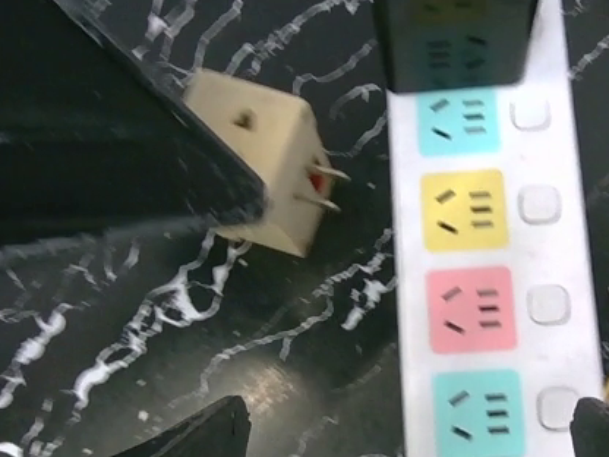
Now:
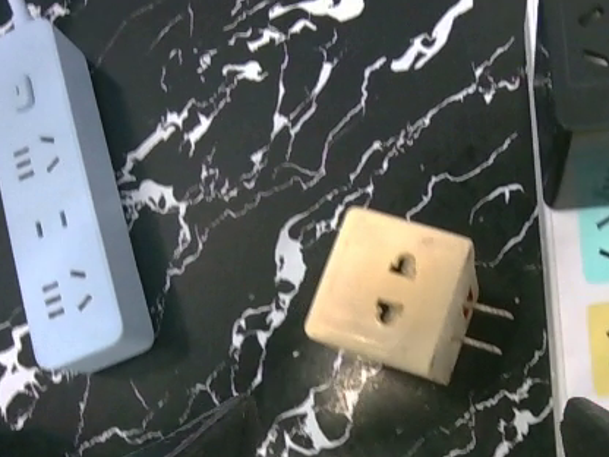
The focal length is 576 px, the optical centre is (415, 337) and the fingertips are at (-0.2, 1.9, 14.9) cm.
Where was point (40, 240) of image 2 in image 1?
out of view
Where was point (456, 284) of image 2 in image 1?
[291, 137]
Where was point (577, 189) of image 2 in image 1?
[408, 67]
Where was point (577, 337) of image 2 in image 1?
[412, 203]
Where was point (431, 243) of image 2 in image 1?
[270, 101]
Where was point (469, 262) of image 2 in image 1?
[307, 122]
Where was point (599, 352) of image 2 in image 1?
[430, 214]
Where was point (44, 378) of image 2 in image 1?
out of view
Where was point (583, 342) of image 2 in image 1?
[416, 206]
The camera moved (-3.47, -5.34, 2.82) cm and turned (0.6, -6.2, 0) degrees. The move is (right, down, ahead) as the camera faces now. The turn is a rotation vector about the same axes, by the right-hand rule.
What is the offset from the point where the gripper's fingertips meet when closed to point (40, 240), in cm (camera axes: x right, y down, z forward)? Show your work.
Match in image 1: out of view, so can't triangulate
Depth by eye ≈ 25.6 cm
Right of the camera ≈ -16.9 cm
Down from the camera ≈ -4.3 cm
From the fingertips = (right, down, depth) - fingertips = (-16.9, -4.3, 25.6) - (-0.2, 1.9, 14.9) = (-16.7, -6.2, 10.7) cm
Would the fingertips close on that exact spot? no
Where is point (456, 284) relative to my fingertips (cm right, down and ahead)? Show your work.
Match in image 1: (291, 137)
Lens distortion: small
With the camera's turn undone = (291, 137) rotated by (-0.6, 6.2, 0) degrees = (355, 147)
Shift in y = 147 - 284 = -137 px
Pixels from centre = 147 - 337 = -190 px
Depth = (focal length × move down - pixels from centre × move ahead) / shift = (576 × (-5.34) - (-190) × 2.82) / (-137) = (-3075.84 - (-535.8)) / (-137) = -2540.04 / (-137) = 18.5 cm
Right of the camera = (x - centre x) × depth / focal length = (456 - 415) × 18.5 / 576 = 1.3 cm
Down from the camera = (y - centre y) × depth / focal length = (284 - 337) × 18.5 / 576 = -1.7 cm
From the fingertips = (right, down, depth) - fingertips = (1.3, -1.7, 18.5) - (-0.2, 1.9, 14.9) = (1.5, -3.6, 3.6) cm
Would the fingertips close on that exact spot? no
